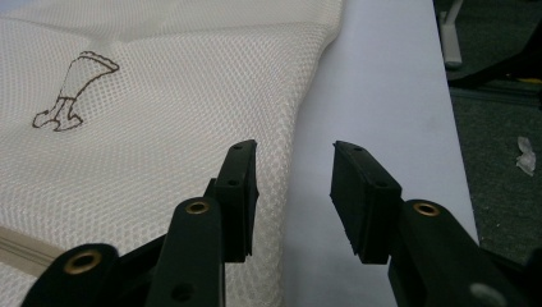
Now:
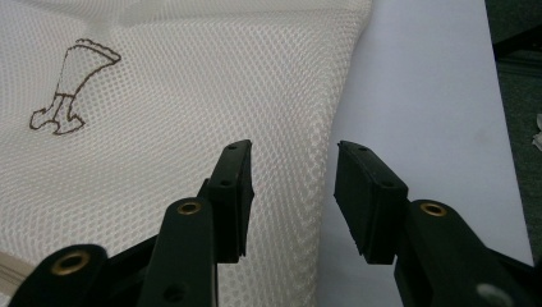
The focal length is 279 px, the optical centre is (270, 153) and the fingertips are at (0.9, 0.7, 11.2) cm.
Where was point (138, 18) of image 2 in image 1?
[136, 34]
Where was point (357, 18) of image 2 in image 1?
[323, 29]
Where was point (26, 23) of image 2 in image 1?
[36, 40]
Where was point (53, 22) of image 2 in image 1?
[60, 39]
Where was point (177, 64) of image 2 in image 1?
[168, 71]
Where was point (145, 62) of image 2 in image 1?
[140, 70]
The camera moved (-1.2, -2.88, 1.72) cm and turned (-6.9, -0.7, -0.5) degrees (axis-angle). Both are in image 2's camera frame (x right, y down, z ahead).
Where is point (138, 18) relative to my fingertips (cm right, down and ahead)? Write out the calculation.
Same point in image 1: (136, 34)
Lens distortion: small
Without the rotation = (136, 34) rotated by (6.9, 0.7, 0.5) degrees = (133, -8)
Disparity in y = -8 - 18 = -26 px
Pixels from centre = -8 - 153 = -161 px
Depth = (focal length · move down - pixels from centre · move ahead) / disparity = (279 · (-2.88) - (-161) · 1.72) / (-26) = (-803.52 - (-276.92)) / (-26) = -526.6 / (-26) = 20.3 cm
Right of the camera = (x - centre x) · depth / focal length = (138 - 270) · 20.3 / 279 = -9.6 cm
Down from the camera = (y - centre y) · depth / focal length = (18 - 153) · 20.3 / 279 = -9.8 cm
Offset = (right, down, depth) - fingertips = (-9.6, -9.8, 20.3) - (0.9, 0.7, 11.2) = (-10.5, -10.5, 9.1) cm
Between the fingers? no
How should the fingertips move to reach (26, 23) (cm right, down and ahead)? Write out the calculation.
Same point in image 1: (36, 40)
Lens distortion: small
Without the rotation = (36, 40) rotated by (6.9, 0.7, 0.5) degrees = (29, -2)
Disparity in y = -2 - 23 = -25 px
Pixels from centre = -2 - 153 = -155 px
Depth = (focal length · move down - pixels from centre · move ahead) / disparity = (279 · (-2.88) - (-155) · 1.72) / (-25) = (-803.52 - (-266.6)) / (-25) = -536.92 / (-25) = 21.5 cm
Right of the camera ≈ -19.0 cm
Down from the camera ≈ -10.1 cm
Offset = (right, down, depth) - fingertips = (-19.0, -10.1, 21.5) - (0.9, 0.7, 11.2) = (-19.9, -10.8, 10.3) cm
Between the fingers? no
